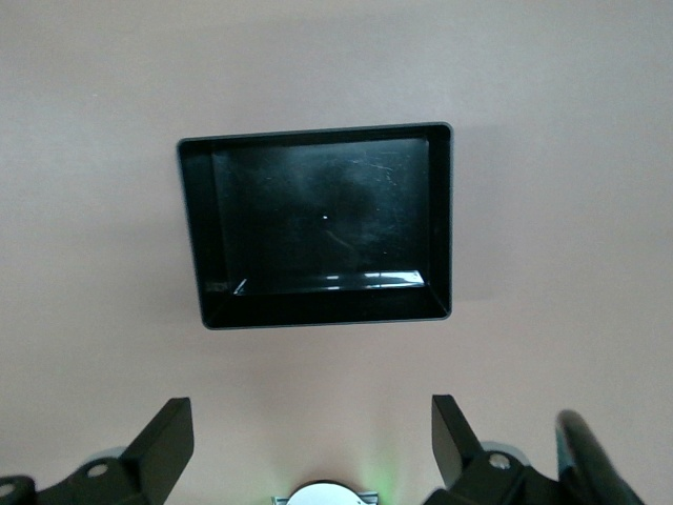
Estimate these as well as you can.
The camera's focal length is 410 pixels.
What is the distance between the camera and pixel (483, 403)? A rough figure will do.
about 26 in
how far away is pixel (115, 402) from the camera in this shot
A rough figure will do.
about 27 in
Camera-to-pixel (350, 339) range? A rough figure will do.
about 25 in
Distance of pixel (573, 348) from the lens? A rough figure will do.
about 25 in
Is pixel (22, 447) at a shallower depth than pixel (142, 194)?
nope
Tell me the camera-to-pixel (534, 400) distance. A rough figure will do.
about 26 in
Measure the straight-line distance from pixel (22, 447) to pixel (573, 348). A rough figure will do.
about 37 in
